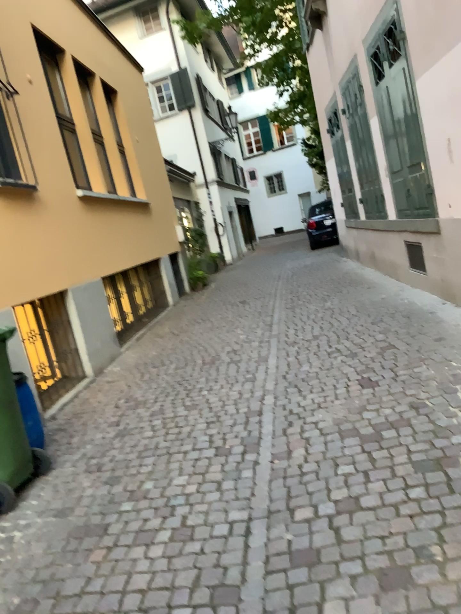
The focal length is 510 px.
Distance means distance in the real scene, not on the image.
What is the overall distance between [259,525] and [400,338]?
2694 mm

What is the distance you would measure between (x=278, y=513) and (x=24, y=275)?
328cm

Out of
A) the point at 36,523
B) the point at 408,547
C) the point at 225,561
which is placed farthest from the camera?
the point at 36,523

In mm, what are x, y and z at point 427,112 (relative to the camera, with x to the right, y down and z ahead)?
(1743, -1653, 4512)

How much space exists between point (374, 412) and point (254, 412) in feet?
2.91

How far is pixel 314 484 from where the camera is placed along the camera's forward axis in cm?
254

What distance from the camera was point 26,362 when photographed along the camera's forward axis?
4.00 m

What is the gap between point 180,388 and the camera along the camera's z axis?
14.9 ft

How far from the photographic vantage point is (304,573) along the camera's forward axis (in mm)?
1946

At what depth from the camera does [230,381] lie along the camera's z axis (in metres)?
4.49

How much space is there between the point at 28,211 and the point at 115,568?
3555mm

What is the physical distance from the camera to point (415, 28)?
4.19m

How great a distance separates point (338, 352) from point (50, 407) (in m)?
2.70

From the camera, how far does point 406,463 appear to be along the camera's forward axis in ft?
8.20

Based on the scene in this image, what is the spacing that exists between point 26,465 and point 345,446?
1.93 m

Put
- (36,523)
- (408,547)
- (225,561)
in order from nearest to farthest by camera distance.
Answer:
1. (408,547)
2. (225,561)
3. (36,523)

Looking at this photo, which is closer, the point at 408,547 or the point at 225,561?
the point at 408,547

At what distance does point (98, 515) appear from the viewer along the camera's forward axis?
8.77ft

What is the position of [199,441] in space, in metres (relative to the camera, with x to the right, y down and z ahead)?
(-0.20, 0.92, 3.35)

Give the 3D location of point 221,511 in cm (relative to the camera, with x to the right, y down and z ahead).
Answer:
(-4, 103, 249)

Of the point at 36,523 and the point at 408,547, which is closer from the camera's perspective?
the point at 408,547

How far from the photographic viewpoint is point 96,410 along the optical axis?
442 centimetres
